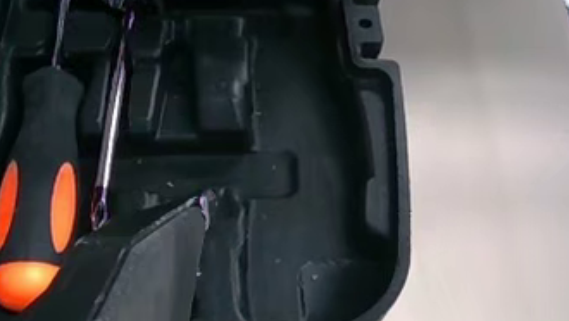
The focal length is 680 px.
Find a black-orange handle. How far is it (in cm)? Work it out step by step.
Pixel: (38, 194)
Edge pixels: (3, 183), (76, 196)
Size in pixels = √((76 - 3)² + (196 - 183)²) = 74 px
True size ≈ 2.0 cm
Depth = focal length · true size / size in pixels = 680 · 2.0 / 74 = 18.4 cm
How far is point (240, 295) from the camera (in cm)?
19.6
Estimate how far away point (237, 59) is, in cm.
23.6
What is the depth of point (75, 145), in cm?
21.0
